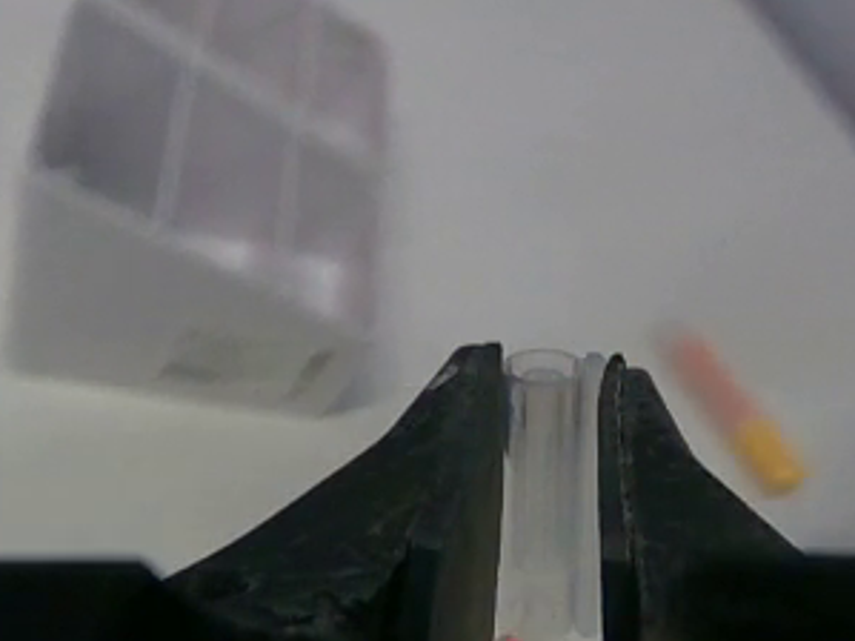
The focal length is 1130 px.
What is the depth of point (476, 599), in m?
0.110
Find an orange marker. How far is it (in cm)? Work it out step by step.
Position in the image: (747, 427)
Edge pixels: (672, 329), (791, 487)
Size in pixels = sqrt((791 - 672)^2 + (487 - 329)^2) = 198 px
Physical size ≈ 11.1 cm
Depth = focal length * physical size / size in pixels = 1130 * 11.1 / 198 = 63.3 cm
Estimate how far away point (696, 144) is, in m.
0.778
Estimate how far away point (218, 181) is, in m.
0.447
